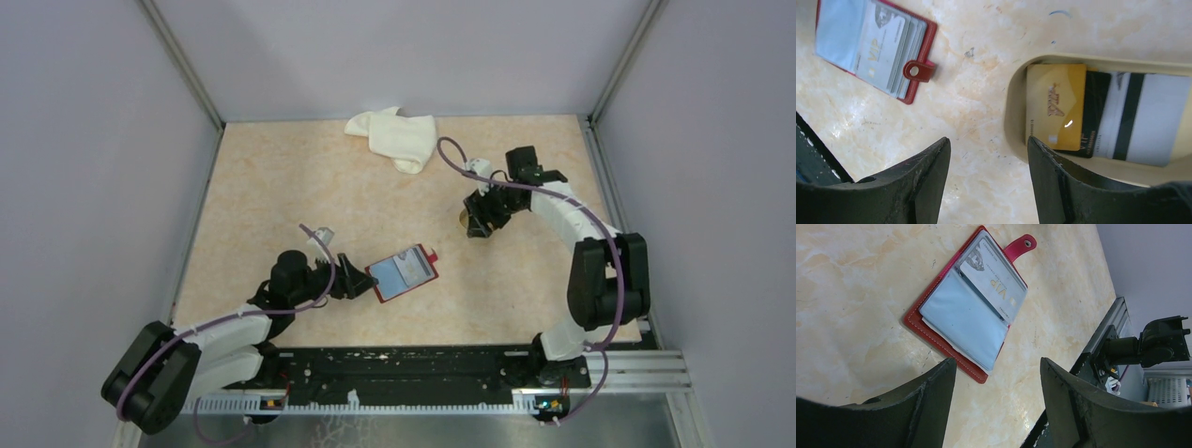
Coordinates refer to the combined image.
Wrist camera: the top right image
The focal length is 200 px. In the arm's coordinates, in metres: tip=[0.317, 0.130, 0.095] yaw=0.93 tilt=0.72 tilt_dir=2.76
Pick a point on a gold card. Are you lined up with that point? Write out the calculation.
Gold card: pixel (1054, 105)
Spot straight below the gripper: (1006, 118)
Offset right in the image ≈ 0.051 m
Offset up in the image ≈ 0.020 m
Image right, in the arm's axes = (cos(yaw), sin(yaw)) = (cos(0.93), sin(0.93)) = (0.598, 0.802)
Image up, in the arm's axes = (-sin(yaw), cos(yaw)) = (-0.802, 0.598)
Move = offset right * image right + offset up * image up = 0.051 * (0.598, 0.802) + 0.020 * (-0.802, 0.598) = (0.014, 0.053) m
Goal = tip + move = (0.317, 0.130) + (0.014, 0.053) = (0.331, 0.183) m
Length of the move = sqrt(0.014^2 + 0.053^2) = 0.055 m
Lined up (within 0.02 m)? 0.055 >= 0.02, so no
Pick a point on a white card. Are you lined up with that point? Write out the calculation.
White card: pixel (1155, 121)
Spot straight below the gripper: (1006, 118)
Offset right in the image ≈ 0.147 m
Offset up in the image ≈ 0.006 m
Image right, in the arm's axes = (cos(yaw), sin(yaw)) = (cos(0.93), sin(0.93)) = (0.598, 0.802)
Image up, in the arm's axes = (-sin(yaw), cos(yaw)) = (-0.802, 0.598)
Move = offset right * image right + offset up * image up = 0.147 * (0.598, 0.802) + 0.006 * (-0.802, 0.598) = (0.083, 0.121) m
Goal = tip + move = (0.317, 0.130) + (0.083, 0.121) = (0.400, 0.251) m
Length of the move = sqrt(0.083^2 + 0.121^2) = 0.147 m
Lined up (within 0.02 m)? 0.147 >= 0.02, so no
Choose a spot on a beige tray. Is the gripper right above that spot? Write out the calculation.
Beige tray: pixel (1015, 93)
Spot straight below the gripper: (1006, 118)
Offset right in the image ≈ 0.012 m
Offset up in the image ≈ 0.030 m
Image right, in the arm's axes = (cos(yaw), sin(yaw)) = (cos(0.93), sin(0.93)) = (0.598, 0.802)
Image up, in the arm's axes = (-sin(yaw), cos(yaw)) = (-0.802, 0.598)
Move = offset right * image right + offset up * image up = 0.012 * (0.598, 0.802) + 0.030 * (-0.802, 0.598) = (-0.017, 0.028) m
Goal = tip + move = (0.317, 0.130) + (-0.017, 0.028) = (0.300, 0.158) m
Length of the move = sqrt((-0.017)^2 + 0.028^2) = 0.033 m
Lined up (within 0.02 m)? 0.033 >= 0.02, so no
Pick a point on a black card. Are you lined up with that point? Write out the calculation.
Black card: pixel (1097, 112)
Spot straight below the gripper: (1006, 118)
Offset right in the image ≈ 0.093 m
Offset up in the image ≈ 0.013 m
Image right, in the arm's axes = (cos(yaw), sin(yaw)) = (cos(0.93), sin(0.93)) = (0.598, 0.802)
Image up, in the arm's axes = (-sin(yaw), cos(yaw)) = (-0.802, 0.598)
Move = offset right * image right + offset up * image up = 0.093 * (0.598, 0.802) + 0.013 * (-0.802, 0.598) = (0.045, 0.082) m
Goal = tip + move = (0.317, 0.130) + (0.045, 0.082) = (0.362, 0.212) m
Length of the move = sqrt(0.045^2 + 0.082^2) = 0.094 m
Lined up (within 0.02 m)? 0.094 >= 0.02, so no
